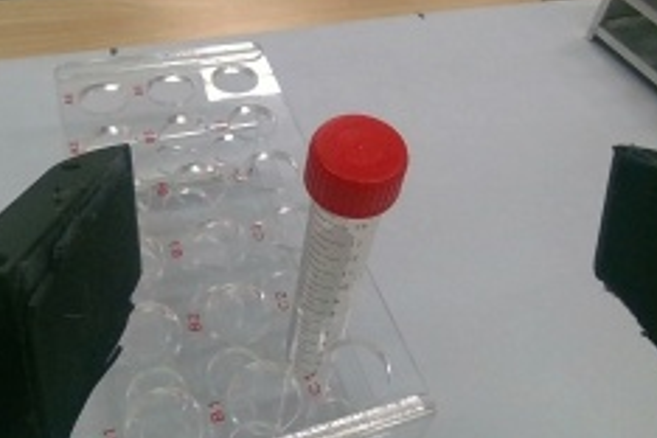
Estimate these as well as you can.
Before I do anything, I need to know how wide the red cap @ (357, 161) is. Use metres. About 0.019m.
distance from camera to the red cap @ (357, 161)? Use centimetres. About 12.4cm.
